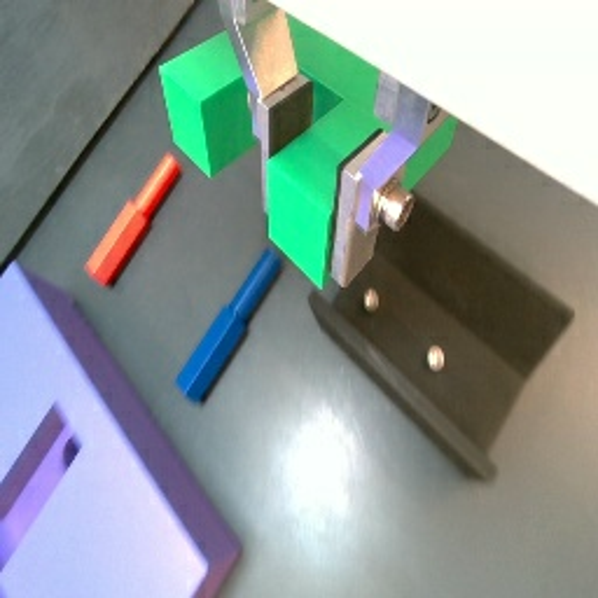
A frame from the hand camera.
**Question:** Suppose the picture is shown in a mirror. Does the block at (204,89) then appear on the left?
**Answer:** No.

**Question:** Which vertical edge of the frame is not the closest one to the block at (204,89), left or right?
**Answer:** Right.

